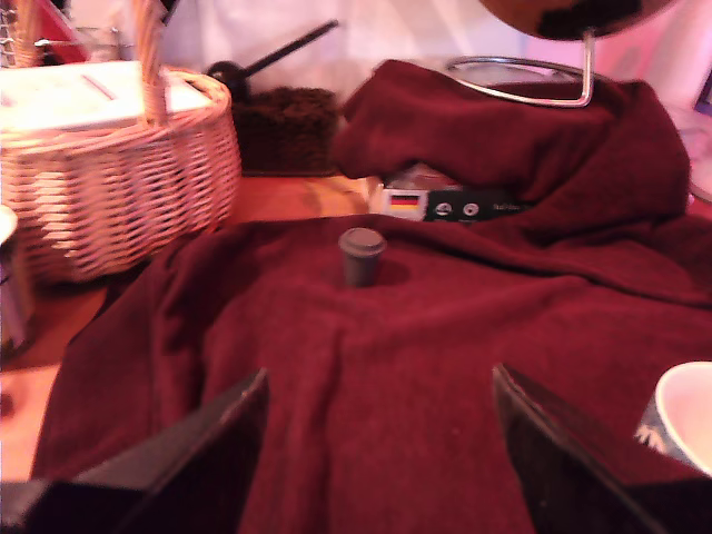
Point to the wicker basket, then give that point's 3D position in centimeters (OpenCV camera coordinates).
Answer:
(112, 179), at (-16.6, -6.2, 33.9)

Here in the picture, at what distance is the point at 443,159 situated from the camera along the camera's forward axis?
0.412 m

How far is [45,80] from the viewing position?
0.383 m

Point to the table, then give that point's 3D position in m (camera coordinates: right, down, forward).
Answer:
(366, 366), at (0.005, 0.063, 0.331)

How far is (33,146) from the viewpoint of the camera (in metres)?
0.306

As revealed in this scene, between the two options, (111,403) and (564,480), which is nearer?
(564,480)

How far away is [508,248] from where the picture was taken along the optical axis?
449 mm

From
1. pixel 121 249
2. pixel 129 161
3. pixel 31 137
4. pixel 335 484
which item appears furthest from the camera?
pixel 121 249

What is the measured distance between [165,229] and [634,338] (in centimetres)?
36.4

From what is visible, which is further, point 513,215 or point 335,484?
point 513,215

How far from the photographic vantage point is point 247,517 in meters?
0.241

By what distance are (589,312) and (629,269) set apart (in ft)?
0.252

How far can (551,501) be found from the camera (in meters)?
0.096

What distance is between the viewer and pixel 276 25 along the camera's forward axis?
55.3 cm

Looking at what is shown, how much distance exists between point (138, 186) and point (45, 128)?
0.064m

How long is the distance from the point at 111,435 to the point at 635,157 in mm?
438

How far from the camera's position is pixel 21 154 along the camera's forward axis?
0.996 ft

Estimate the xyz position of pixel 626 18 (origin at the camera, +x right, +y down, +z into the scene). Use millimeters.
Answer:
(224, -212, 422)

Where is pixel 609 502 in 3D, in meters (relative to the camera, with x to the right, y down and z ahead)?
(0.038, 0.035, 0.076)
